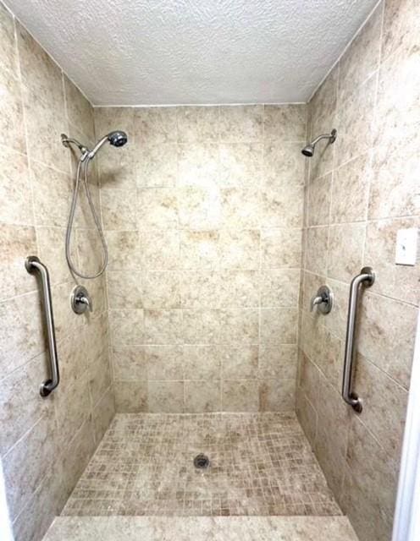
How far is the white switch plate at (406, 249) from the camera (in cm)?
72.0
